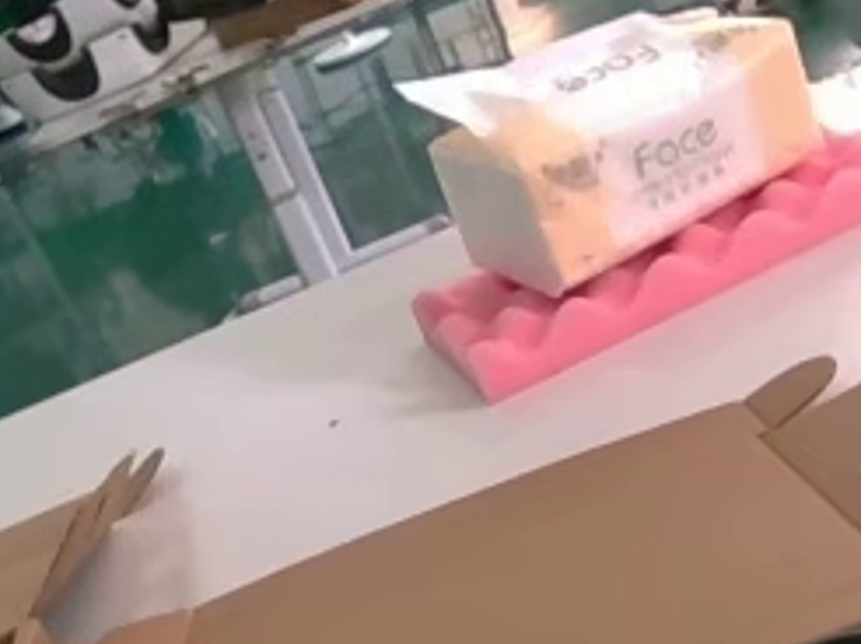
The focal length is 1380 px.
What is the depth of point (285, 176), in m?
2.098
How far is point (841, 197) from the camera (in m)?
0.621
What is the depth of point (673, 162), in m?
0.610
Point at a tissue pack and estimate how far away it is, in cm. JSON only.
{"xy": [617, 134], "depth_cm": 59.8}
